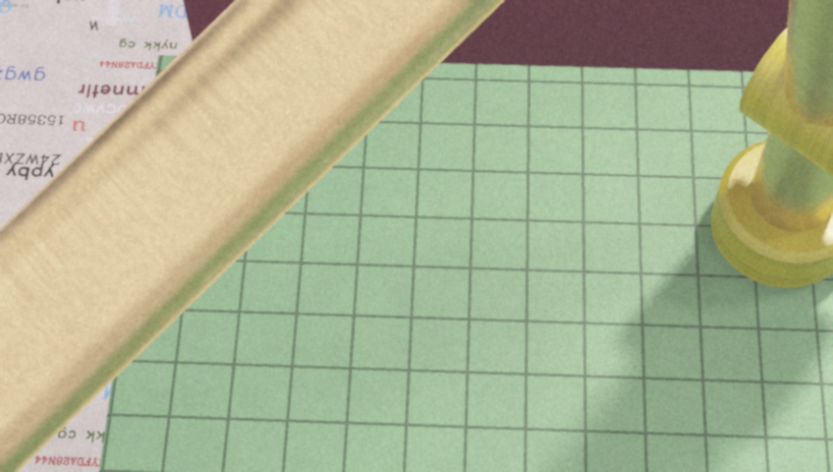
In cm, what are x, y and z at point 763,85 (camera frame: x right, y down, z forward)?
(15.5, -6.7, 72.2)

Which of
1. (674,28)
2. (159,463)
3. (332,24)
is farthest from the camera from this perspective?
(674,28)

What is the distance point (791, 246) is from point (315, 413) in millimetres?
248

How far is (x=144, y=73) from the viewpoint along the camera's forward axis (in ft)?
5.765

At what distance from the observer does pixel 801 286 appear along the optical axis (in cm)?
82.1

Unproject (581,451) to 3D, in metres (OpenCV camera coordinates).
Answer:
(0.080, 0.104, 0.785)

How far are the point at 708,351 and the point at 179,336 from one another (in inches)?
10.44

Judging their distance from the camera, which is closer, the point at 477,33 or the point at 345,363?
the point at 345,363

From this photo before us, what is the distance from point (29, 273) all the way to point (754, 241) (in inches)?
20.23

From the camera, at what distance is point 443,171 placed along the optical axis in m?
0.861

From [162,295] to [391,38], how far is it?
0.076 metres

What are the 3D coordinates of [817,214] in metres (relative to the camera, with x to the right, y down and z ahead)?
(0.195, -0.010, 0.789)

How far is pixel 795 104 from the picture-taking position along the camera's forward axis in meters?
0.709

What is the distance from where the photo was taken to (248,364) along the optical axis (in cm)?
80.9

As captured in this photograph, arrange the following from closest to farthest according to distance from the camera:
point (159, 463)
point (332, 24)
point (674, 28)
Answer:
point (332, 24) < point (159, 463) < point (674, 28)

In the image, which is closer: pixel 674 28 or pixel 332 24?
pixel 332 24

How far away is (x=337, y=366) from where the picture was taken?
808 millimetres

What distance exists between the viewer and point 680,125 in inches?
34.39

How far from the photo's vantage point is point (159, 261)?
0.354 m

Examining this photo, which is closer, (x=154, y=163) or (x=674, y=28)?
(x=154, y=163)

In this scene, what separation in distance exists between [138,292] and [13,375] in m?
0.032

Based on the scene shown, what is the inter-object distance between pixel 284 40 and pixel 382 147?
51.8 centimetres

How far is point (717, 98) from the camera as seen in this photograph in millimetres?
881
